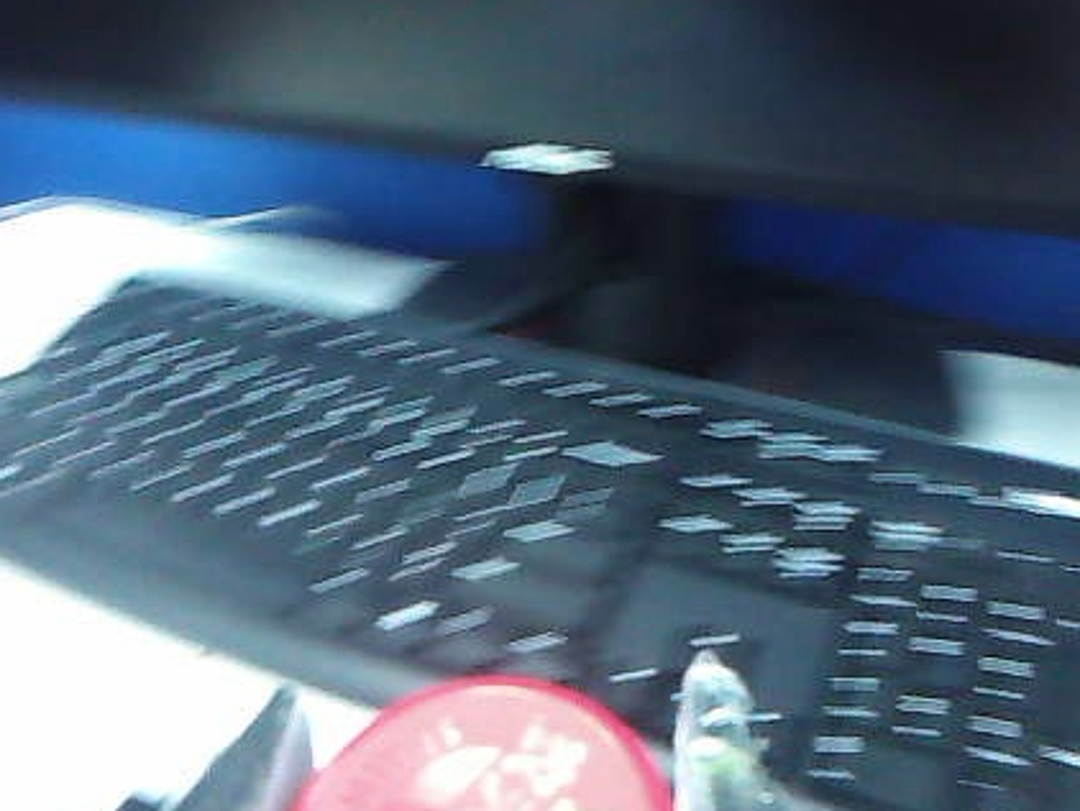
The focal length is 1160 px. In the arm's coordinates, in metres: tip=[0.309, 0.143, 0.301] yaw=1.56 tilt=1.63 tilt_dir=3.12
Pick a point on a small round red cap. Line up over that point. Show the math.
Small round red cap: at (479, 779)
Spot straight below the gripper: (494, 704)
Gap right in the image ~ 0.000 m
Gap up in the image ~ -0.009 m
Image right, in the arm's axes = (cos(yaw), sin(yaw)) = (cos(1.56), sin(1.56)) = (0.011, 1.000)
Image up, in the arm's axes = (-sin(yaw), cos(yaw)) = (-1.000, 0.011)
Move = gap right * image right + gap up * image up = 0.000 * (0.011, 1.000) + (-0.009) * (-1.000, 0.011) = (0.009, 0.000) m
Goal = tip + move = (0.309, 0.143) + (0.009, 0.000) = (0.318, 0.143) m
Distance to move = sqrt(0.009**2 + 0.000**2) = 0.009 m
Lined up already (within 0.02 m)? 0.009 < 0.02, so yes
